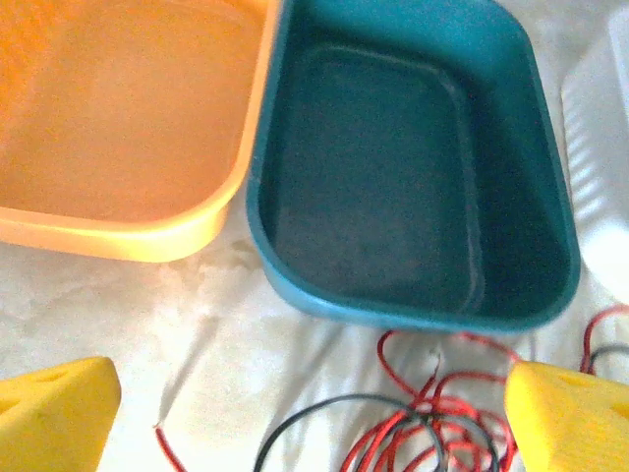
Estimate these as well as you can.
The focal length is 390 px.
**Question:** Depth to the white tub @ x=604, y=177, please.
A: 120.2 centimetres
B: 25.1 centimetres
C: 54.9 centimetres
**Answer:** B

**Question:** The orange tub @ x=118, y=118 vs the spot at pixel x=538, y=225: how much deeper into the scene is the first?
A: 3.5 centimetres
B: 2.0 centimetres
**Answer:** A

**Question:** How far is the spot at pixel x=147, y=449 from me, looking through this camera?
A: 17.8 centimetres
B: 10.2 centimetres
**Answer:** A

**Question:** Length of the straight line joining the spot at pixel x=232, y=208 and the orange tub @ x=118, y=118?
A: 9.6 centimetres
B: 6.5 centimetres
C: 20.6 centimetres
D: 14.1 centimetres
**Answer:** A

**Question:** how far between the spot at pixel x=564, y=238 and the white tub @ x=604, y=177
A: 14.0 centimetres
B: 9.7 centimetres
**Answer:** B

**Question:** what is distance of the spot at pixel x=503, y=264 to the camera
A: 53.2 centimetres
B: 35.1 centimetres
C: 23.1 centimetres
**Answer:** C

